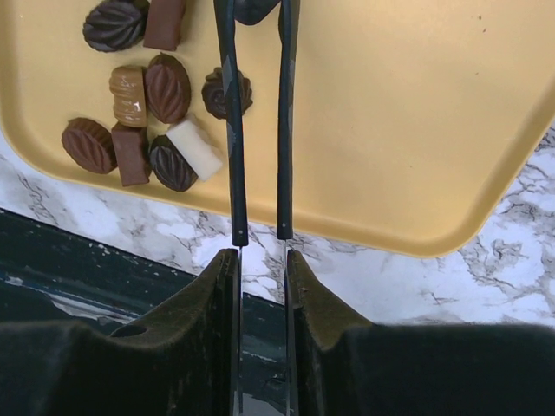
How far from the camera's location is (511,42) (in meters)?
0.204

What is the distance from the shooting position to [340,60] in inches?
8.17

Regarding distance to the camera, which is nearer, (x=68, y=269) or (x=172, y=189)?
(x=172, y=189)

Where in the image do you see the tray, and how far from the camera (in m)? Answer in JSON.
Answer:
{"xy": [427, 113], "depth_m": 0.224}

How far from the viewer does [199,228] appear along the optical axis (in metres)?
0.268

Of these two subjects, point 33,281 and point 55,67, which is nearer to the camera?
point 55,67

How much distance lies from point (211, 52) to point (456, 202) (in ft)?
0.610

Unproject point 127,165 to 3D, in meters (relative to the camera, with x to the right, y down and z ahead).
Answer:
(-0.087, -0.024, 0.217)

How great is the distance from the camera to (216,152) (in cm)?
22.0

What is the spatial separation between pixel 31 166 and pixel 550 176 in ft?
1.097

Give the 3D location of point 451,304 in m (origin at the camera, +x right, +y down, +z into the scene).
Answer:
(0.147, 0.082, 0.316)

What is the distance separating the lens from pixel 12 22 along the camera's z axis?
0.627 feet

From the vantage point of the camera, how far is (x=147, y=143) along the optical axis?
0.225 m

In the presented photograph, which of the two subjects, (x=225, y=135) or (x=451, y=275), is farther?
(x=451, y=275)

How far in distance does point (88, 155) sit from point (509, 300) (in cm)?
33.9

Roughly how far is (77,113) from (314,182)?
14.9 centimetres

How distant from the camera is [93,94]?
0.701 feet

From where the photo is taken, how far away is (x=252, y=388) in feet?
1.200
